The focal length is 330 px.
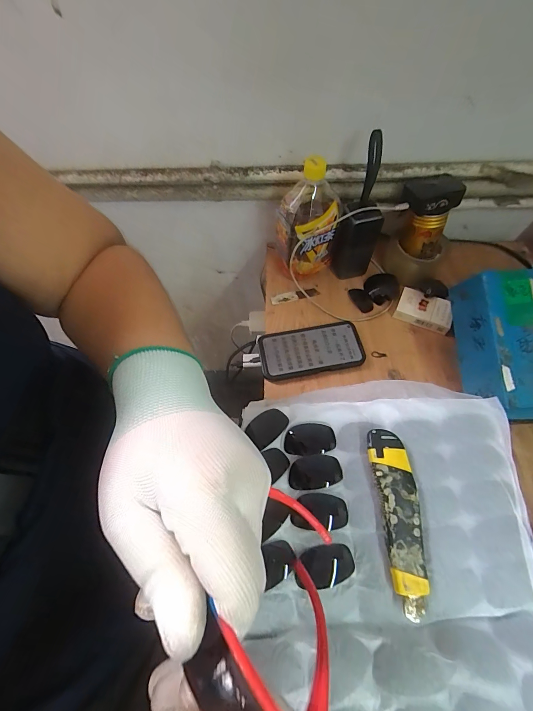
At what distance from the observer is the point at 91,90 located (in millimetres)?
461

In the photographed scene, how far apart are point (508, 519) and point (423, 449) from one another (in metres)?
0.093

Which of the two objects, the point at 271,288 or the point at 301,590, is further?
the point at 271,288

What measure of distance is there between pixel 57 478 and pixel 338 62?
0.485m

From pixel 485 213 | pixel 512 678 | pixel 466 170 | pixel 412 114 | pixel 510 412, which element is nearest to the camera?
pixel 512 678

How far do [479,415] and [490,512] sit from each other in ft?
0.324

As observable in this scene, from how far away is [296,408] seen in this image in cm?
37.5

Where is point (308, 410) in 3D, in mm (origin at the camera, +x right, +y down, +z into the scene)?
(48, 63, 371)

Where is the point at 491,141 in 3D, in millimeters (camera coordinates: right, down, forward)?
(378, -361, 548)

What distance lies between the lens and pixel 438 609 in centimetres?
28.8

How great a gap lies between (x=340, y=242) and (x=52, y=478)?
489 mm

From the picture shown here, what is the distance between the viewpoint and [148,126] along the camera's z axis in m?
0.498

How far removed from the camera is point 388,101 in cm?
43.8

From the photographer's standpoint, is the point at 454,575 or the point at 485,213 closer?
the point at 454,575

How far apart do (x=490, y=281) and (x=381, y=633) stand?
407mm

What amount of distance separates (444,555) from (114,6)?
2.158 ft

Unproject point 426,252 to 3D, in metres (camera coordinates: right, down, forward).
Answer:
(0.274, -0.175, 0.554)

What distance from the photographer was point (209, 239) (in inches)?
26.24

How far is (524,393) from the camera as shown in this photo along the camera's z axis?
0.393 meters

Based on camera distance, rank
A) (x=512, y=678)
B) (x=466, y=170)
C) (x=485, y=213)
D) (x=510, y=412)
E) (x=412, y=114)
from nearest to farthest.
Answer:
1. (x=512, y=678)
2. (x=510, y=412)
3. (x=412, y=114)
4. (x=466, y=170)
5. (x=485, y=213)

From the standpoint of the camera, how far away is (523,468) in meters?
0.442

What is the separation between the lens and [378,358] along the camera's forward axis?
0.527m

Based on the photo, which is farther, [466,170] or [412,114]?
[466,170]
